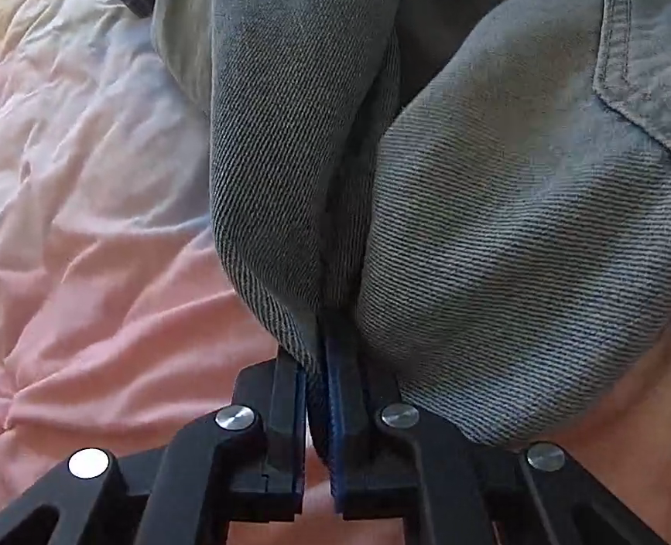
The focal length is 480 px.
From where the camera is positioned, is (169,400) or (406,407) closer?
(406,407)

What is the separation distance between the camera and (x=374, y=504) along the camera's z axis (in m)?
0.073

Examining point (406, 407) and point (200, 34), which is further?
point (200, 34)

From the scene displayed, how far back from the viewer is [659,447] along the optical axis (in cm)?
10.9

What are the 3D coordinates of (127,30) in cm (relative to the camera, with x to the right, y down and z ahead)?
(-15.3, -17.5, 29.2)

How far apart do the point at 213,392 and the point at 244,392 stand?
6.4cm

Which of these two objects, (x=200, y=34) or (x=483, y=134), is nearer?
(x=483, y=134)

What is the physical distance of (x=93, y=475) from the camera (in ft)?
0.215

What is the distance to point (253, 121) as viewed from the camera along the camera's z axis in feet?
0.382

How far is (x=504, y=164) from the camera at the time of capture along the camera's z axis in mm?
112

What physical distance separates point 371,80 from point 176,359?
0.378ft

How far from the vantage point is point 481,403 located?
0.103 metres

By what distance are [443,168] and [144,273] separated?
13.5 centimetres

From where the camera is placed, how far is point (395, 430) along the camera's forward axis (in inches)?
3.20

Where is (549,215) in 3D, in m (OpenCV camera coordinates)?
(0.050, -0.012, 0.103)

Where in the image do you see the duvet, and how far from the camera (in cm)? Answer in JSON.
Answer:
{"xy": [24, 223], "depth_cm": 22.6}

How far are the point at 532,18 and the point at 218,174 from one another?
108 mm

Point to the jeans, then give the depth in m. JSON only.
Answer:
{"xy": [527, 145], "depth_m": 0.112}

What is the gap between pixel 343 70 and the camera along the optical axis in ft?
0.408
